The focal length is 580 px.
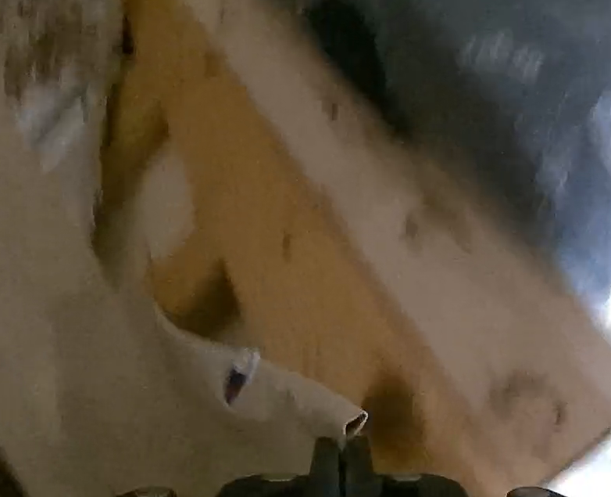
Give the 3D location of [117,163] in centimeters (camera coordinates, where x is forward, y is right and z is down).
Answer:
(44.3, -14.8, -6.9)

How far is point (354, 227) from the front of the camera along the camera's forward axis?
274 millimetres

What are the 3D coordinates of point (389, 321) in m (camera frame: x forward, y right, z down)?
(0.229, 0.033, 0.029)

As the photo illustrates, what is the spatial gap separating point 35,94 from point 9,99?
0.091 feet

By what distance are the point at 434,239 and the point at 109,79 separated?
363 millimetres

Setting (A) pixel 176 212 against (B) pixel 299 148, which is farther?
(A) pixel 176 212

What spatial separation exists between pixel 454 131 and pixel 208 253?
0.445 ft

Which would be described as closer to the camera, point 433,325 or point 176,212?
point 433,325

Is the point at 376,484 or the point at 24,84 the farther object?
the point at 24,84

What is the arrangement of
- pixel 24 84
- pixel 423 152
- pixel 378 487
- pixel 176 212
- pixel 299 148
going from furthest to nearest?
pixel 24 84 > pixel 176 212 > pixel 299 148 > pixel 423 152 > pixel 378 487

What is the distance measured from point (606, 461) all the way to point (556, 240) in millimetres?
87

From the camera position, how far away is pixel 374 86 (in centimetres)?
27.1

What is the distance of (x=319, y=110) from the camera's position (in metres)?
0.34

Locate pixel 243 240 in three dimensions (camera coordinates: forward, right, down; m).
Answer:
(0.283, -0.030, -0.004)

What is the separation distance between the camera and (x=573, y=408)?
0.19m

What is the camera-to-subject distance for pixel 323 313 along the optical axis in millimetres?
236

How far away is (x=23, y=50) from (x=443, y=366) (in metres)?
0.42

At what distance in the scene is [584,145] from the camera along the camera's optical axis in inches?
7.89

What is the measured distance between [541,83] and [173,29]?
38.0cm

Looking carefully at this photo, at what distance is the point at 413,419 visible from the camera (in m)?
0.20

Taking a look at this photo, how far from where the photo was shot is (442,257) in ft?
0.80

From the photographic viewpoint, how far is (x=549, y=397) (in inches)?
7.74

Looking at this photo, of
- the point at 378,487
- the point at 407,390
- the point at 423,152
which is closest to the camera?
the point at 378,487
